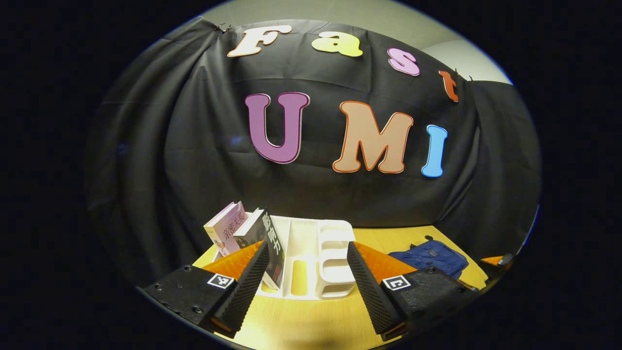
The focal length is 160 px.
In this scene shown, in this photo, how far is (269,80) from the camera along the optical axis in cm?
42.6

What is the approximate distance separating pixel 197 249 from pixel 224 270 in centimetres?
82.4

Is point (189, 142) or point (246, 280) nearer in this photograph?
point (246, 280)

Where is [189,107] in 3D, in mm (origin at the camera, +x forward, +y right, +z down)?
(422, -498, -327)

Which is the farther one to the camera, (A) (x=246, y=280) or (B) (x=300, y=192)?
(B) (x=300, y=192)

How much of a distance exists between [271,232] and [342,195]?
0.323 metres

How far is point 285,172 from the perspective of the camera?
561mm

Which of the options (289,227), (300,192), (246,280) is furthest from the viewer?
(300,192)

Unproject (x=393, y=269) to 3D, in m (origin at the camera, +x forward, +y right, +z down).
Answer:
(0.080, 0.057, 0.072)

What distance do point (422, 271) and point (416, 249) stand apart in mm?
499

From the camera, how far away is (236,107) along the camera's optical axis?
46.4 centimetres

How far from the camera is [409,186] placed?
57.5cm

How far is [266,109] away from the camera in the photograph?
47.1 cm

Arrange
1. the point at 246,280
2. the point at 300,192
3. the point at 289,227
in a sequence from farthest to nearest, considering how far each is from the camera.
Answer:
the point at 300,192
the point at 289,227
the point at 246,280

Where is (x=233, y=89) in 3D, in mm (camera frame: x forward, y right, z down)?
(435, -287, -375)

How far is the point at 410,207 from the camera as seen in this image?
60.0 cm

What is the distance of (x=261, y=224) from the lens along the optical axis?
339mm

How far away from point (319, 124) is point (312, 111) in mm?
55

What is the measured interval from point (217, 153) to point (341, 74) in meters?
0.574

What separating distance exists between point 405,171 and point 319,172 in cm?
35.7

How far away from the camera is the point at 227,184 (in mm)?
572

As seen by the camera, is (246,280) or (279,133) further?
(279,133)

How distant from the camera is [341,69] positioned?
1.342ft
